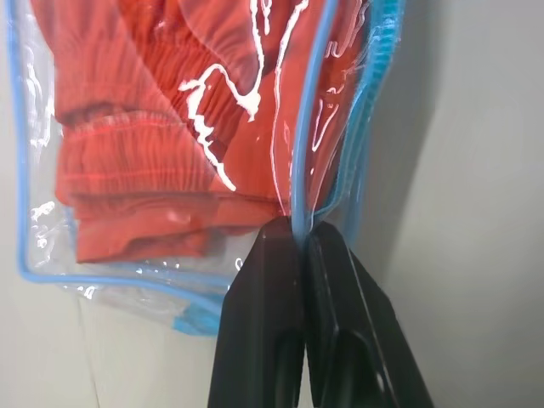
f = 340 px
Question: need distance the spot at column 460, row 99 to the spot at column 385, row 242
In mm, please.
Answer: 51 millimeters

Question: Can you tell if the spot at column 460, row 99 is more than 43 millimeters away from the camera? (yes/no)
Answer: yes

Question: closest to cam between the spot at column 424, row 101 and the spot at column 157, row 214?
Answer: the spot at column 424, row 101

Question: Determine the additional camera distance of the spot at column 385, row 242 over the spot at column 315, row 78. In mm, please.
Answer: 27 millimeters

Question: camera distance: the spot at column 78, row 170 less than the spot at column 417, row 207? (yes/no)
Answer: no

